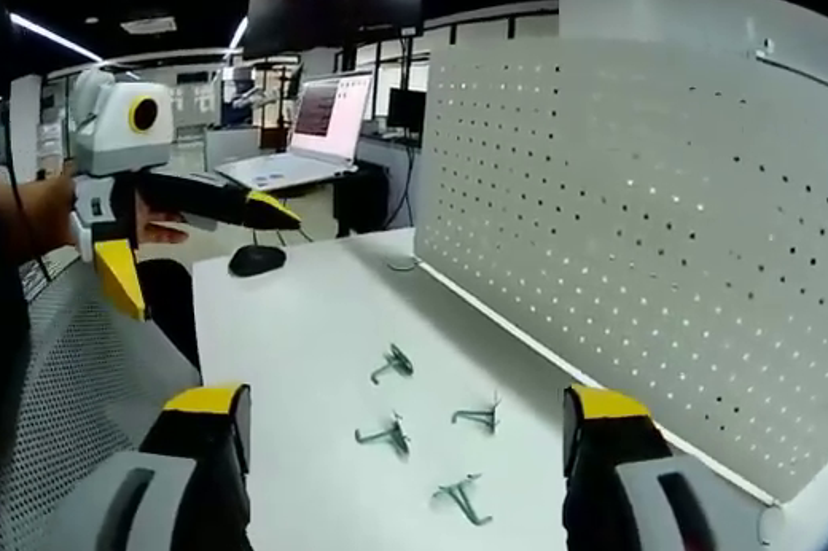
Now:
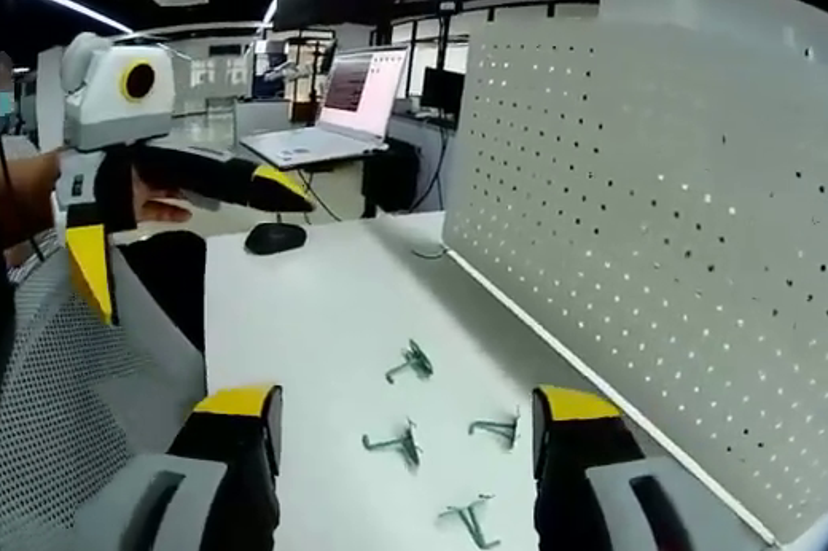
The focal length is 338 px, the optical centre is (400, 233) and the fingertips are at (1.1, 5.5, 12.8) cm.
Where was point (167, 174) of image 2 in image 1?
[168, 199]
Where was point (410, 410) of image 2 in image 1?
[395, 405]
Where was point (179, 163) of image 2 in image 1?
[178, 188]
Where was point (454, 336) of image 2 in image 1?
[432, 339]
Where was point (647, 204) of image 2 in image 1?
[617, 209]
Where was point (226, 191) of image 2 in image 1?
[224, 213]
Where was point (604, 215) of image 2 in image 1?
[570, 220]
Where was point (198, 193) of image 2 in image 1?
[197, 215]
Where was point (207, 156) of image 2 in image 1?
[204, 182]
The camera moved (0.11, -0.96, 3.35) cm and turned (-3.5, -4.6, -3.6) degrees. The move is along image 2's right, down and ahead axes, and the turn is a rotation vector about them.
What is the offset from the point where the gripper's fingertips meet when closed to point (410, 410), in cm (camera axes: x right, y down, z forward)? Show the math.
In image 1: (395, 405)
Lens distortion: large, but it has little effect on this depth
Corrected for the turn = (395, 405) rotated by (3.5, 4.6, 3.6) degrees = (412, 380)
Shift in y = 380 - 410 = -30 px
Pixels from centre = 380 - 233 = 147 px
Depth = (focal length * move down - pixels from centre * move ahead) / shift = (338 * (-0.96) - 147 * 3.35) / (-30) = (-324.48 - 492.45) / (-30) = -816.93 / (-30) = 27.2 cm
Right of the camera ~ 0.8 cm
Down from the camera ~ 15.8 cm
Offset = (right, down, depth) - fingertips = (0.8, 15.8, 27.2) - (1.1, 5.5, 12.8) = (-0.3, 10.3, 14.4) cm
Between the fingers? no
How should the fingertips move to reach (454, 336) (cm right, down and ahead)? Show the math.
In image 1: (432, 339)
Lens distortion: small
Corrected for the turn = (432, 339) rotated by (3.5, 4.6, 3.6) degrees = (453, 320)
Shift in y = 320 - 336 = -16 px
Pixels from centre = 320 - 233 = 87 px
Depth = (focal length * move down - pixels from centre * move ahead) / shift = (338 * (-0.96) - 87 * 3.35) / (-16) = (-324.48 - 291.45) / (-16) = -615.93 / (-16) = 38.5 cm
Right of the camera ~ 6.4 cm
Down from the camera ~ 12.2 cm
Offset = (right, down, depth) - fingertips = (6.4, 12.2, 38.5) - (1.1, 5.5, 12.8) = (5.3, 6.7, 25.7) cm
Between the fingers? no
